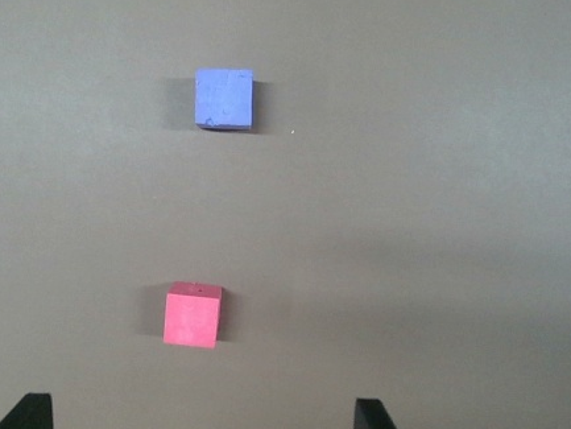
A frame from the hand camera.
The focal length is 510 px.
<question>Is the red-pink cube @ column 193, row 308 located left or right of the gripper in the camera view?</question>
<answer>Left</answer>
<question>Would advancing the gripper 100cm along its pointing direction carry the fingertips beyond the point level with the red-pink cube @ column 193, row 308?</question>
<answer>Yes</answer>
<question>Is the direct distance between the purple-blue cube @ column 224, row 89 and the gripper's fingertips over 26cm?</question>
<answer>Yes</answer>
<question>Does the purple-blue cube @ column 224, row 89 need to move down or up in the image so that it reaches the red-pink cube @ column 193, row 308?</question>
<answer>Down</answer>
